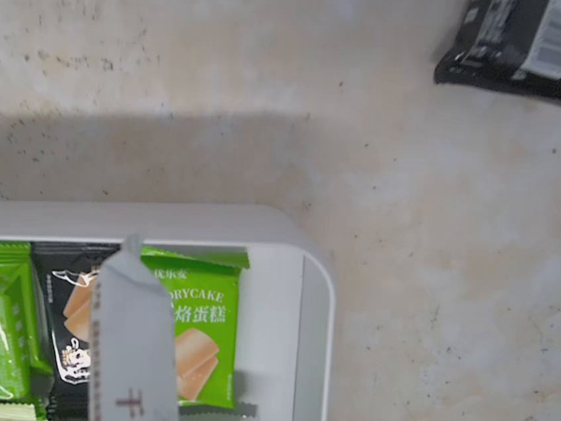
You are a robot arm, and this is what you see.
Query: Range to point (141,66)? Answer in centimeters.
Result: 19 cm
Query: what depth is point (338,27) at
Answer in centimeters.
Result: 21 cm
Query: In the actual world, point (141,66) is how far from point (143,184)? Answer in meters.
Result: 0.05 m
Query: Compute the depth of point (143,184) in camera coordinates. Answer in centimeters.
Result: 21 cm
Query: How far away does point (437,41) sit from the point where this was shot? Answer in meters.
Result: 0.22 m
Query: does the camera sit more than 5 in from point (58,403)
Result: Yes
